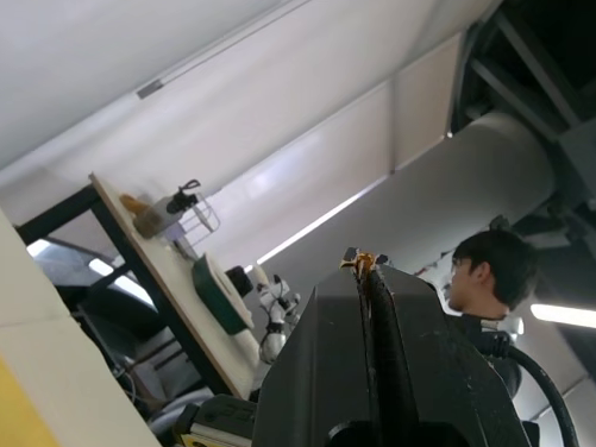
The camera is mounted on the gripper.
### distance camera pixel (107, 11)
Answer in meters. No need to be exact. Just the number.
0.99

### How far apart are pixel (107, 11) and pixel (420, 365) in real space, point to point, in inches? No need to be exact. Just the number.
44

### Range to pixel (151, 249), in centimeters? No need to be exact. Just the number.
132

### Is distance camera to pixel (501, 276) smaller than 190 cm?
yep

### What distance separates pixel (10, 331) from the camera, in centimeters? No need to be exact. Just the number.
51

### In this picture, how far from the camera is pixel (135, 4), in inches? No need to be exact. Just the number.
40

